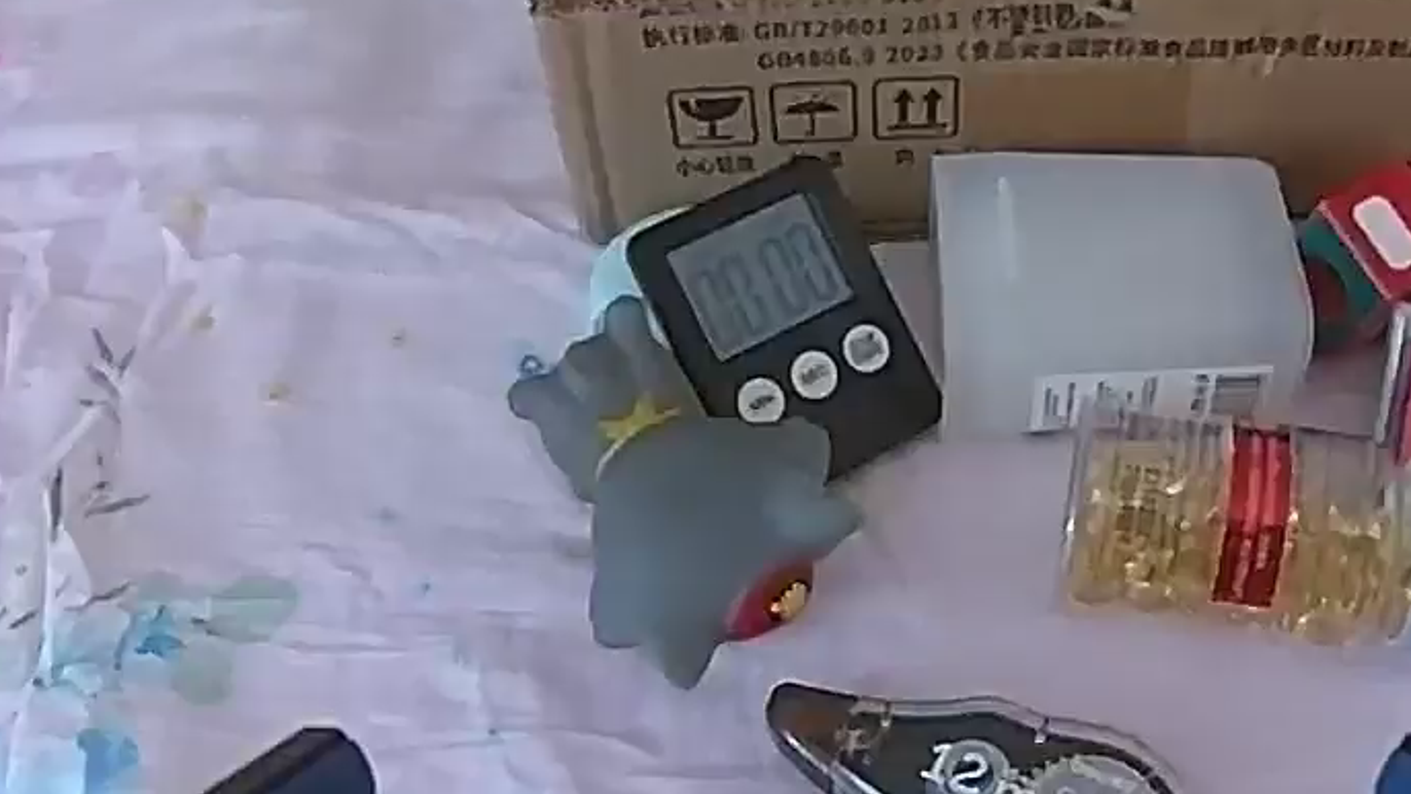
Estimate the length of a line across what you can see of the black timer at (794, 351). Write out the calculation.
Physical size ≈ 6.7 cm
Edges: (719, 196), (852, 470)
Size in pixels = sqrt((852 - 719)^2 + (470 - 196)^2) = 305 px
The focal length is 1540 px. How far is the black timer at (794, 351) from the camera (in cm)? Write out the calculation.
Depth = focal length * physical size / size in pixels = 1540 * 6.7 / 305 = 33.8 cm
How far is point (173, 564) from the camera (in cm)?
32.5
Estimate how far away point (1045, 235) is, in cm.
33.5
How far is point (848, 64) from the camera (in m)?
0.344
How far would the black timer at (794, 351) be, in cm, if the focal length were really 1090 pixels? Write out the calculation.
Depth = focal length * physical size / size in pixels = 1090 * 6.7 / 305 = 23.9 cm
